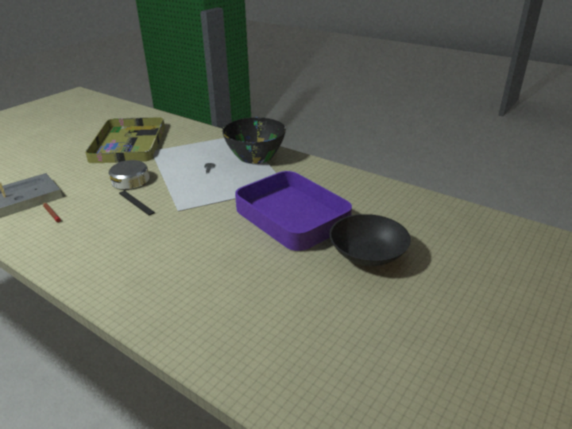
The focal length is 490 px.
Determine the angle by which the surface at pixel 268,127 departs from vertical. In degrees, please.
~20°.
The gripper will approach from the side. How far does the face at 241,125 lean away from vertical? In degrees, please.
~16°.
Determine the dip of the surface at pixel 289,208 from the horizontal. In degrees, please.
~0°.
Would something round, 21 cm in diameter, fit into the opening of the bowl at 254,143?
No.
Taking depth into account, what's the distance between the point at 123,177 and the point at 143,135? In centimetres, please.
~30 cm.
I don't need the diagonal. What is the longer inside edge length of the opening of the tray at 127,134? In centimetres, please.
~22 cm.
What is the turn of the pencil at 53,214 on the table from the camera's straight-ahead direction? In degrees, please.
~40°.
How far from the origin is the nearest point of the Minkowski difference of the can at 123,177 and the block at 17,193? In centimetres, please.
~10 cm.
